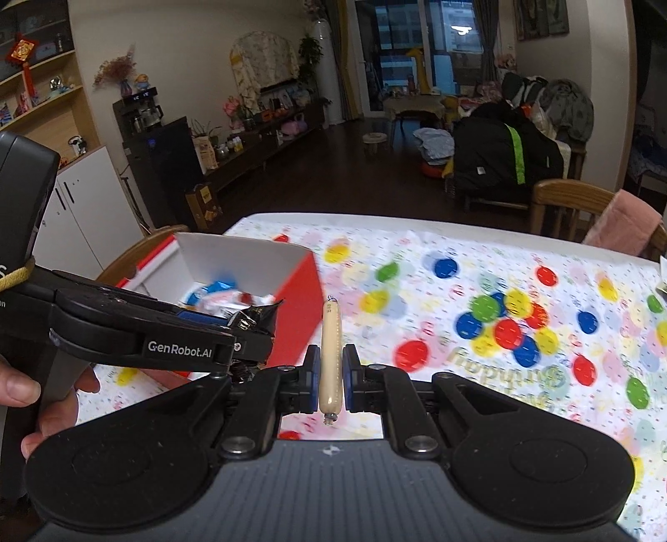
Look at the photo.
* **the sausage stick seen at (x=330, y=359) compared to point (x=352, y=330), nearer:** the sausage stick seen at (x=330, y=359)
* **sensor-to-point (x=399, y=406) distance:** 71 mm
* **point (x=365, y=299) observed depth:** 447 mm
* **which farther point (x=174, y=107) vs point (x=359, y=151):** point (x=359, y=151)
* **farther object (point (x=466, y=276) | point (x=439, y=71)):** point (x=439, y=71)
